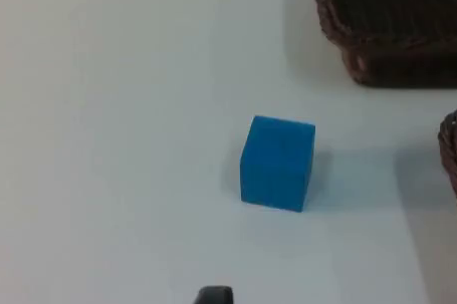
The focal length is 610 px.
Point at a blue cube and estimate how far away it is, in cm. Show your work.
Location: (277, 164)
Edge pixels: (269, 206), (283, 119)
Apparent span = sqrt((283 - 269)**2 + (206 - 119)**2) = 88 px
Actual span ~ 6.8 cm
Depth = focal length * actual span / apparent span = 610 * 6.8 / 88 = 47.1 cm
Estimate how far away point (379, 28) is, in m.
0.596
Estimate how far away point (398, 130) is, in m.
0.531
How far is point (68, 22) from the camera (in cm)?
62.7
